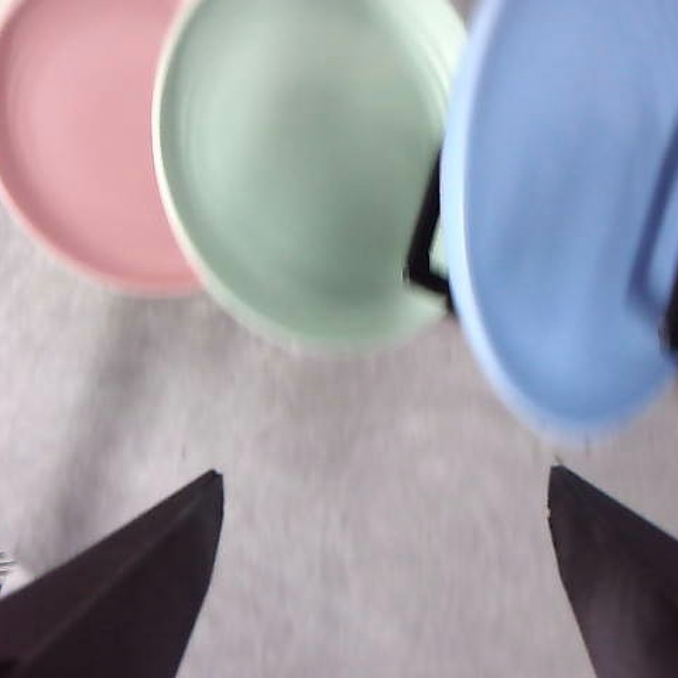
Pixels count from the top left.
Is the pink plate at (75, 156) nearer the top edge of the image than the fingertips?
Yes.
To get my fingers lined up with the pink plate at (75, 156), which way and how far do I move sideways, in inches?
My estimate is 7.5 inches left.
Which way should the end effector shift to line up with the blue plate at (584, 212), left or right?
It's right for the blue plate at (584, 212).
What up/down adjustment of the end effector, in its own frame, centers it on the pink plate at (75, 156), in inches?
Move 1.3 inches up.
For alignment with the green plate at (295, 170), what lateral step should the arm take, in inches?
It comes to 1.8 inches left.
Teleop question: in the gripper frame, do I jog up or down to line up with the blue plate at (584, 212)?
The gripper should go up.
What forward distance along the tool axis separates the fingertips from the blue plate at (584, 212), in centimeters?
16.5 centimeters in the pointing direction.
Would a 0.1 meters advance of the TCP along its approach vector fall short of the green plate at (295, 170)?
Yes.
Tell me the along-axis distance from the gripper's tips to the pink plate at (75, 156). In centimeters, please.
30.6 centimeters from the fingertips.
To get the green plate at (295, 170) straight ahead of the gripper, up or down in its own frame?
Shift up.
